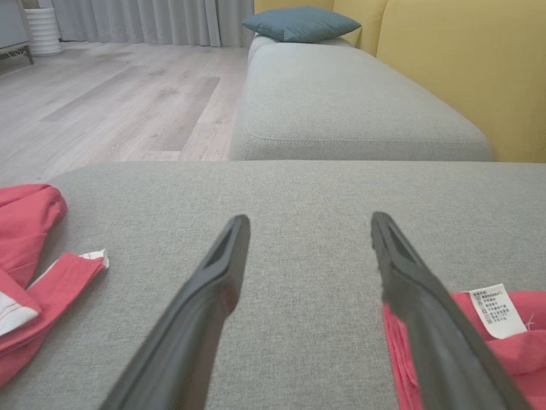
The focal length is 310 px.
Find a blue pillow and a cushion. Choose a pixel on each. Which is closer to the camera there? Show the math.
Blue pillow: at (304, 24), depth ≈ 153.4 cm
Cushion: at (528, 226), depth ≈ 31.5 cm
Comparison: 31.5 < 153.4
Answer: cushion
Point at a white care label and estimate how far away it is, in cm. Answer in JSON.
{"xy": [492, 303], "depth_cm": 20.1}
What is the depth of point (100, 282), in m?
0.234
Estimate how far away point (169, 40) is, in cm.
330.1
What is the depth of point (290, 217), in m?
0.311
